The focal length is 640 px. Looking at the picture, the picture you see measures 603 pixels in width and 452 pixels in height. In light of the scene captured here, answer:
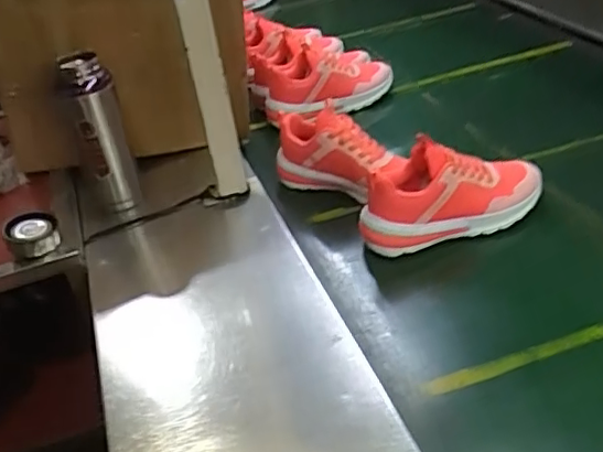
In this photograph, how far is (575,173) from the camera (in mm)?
1240

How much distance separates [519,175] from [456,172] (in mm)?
115

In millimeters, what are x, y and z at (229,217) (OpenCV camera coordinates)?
(-105, -12, 936)

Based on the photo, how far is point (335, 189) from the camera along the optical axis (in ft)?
3.142

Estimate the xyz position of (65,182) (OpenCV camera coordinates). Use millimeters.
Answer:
(-377, -70, 1022)

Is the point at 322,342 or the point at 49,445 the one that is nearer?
the point at 322,342

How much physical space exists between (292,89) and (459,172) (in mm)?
425

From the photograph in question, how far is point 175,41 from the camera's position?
901mm

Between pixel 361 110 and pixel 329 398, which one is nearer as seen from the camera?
pixel 329 398

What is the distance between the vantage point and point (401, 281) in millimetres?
855

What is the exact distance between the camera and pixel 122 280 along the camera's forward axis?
102.1 cm

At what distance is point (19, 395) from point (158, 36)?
70.1 cm

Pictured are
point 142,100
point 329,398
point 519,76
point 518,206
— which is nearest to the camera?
point 329,398

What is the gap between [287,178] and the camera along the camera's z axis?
99.4 centimetres

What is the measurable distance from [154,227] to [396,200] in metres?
0.362

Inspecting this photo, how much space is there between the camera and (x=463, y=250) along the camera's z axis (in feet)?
2.772

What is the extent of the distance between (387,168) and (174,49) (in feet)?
1.141

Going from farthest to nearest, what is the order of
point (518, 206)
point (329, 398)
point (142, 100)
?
point (142, 100) > point (518, 206) > point (329, 398)

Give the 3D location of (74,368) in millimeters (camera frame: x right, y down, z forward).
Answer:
(-432, 271, 1213)

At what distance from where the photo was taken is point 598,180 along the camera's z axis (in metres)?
1.244

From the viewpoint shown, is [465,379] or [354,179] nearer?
[465,379]

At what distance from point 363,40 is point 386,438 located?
1.071m

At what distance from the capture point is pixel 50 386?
1171 mm
